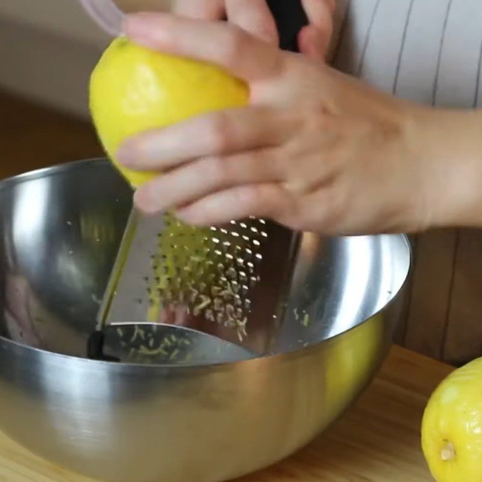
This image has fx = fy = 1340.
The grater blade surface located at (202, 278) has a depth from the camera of 22.2 in.
